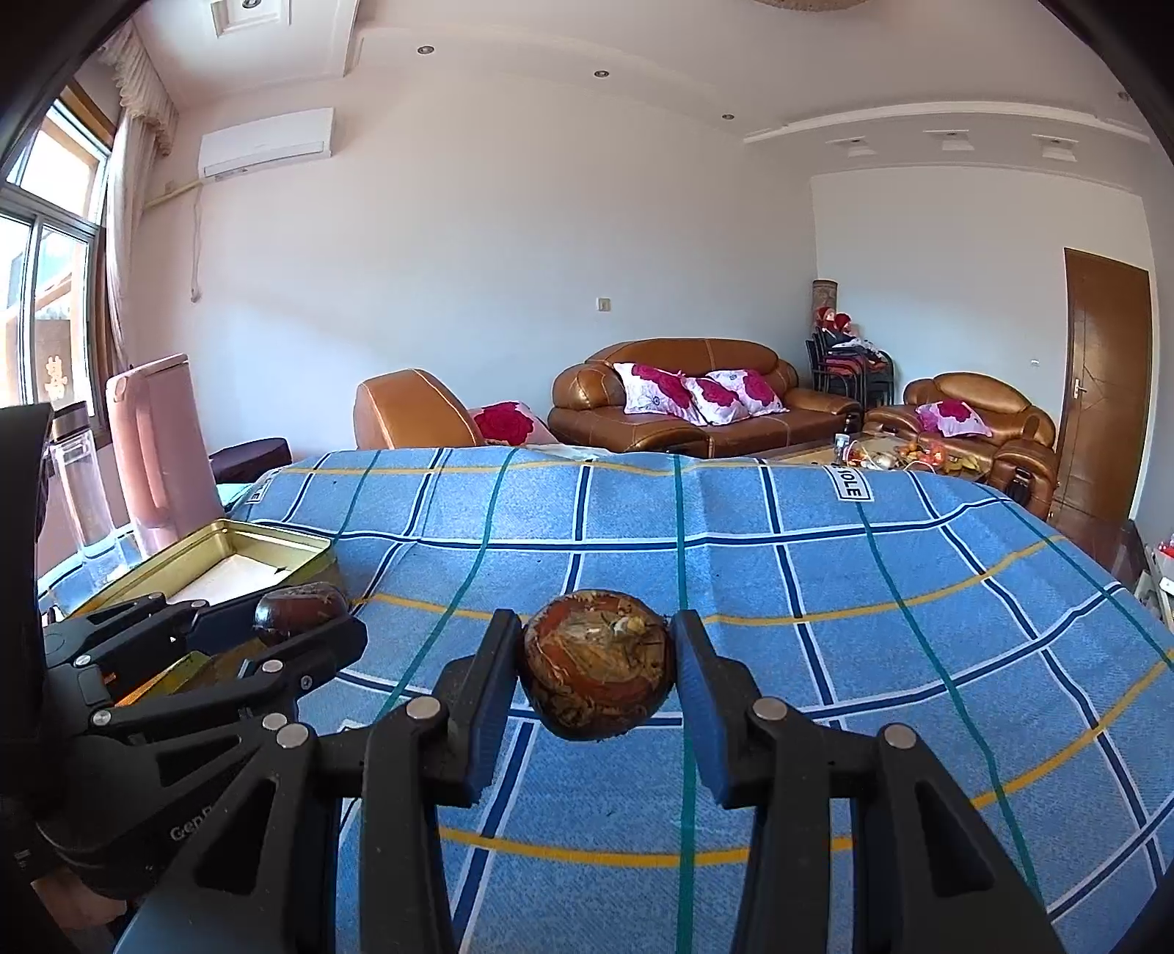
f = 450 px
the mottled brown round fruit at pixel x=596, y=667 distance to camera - 10.0 centimeters.
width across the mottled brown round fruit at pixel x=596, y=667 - 3.8 centimeters.
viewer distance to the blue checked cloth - 24.5 centimeters.
